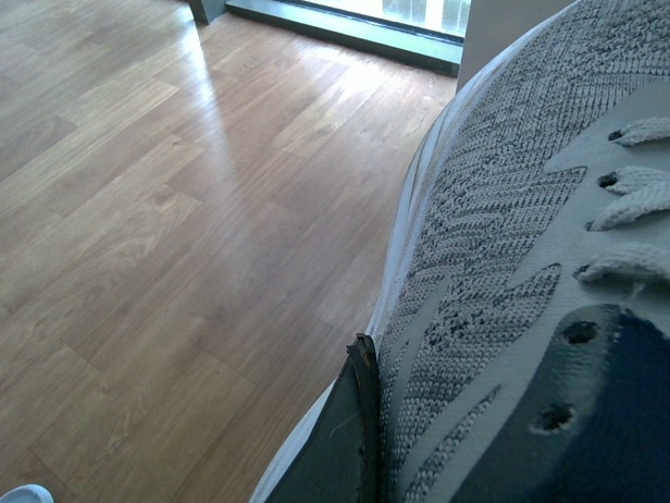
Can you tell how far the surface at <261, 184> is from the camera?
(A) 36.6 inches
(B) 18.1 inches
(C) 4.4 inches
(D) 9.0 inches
A
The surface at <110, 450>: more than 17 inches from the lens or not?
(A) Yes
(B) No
A
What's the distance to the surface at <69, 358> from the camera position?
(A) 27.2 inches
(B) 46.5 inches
A
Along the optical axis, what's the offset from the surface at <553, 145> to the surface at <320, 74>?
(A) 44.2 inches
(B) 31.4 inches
A
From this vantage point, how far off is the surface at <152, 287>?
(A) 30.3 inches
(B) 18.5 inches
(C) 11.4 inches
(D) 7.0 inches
A
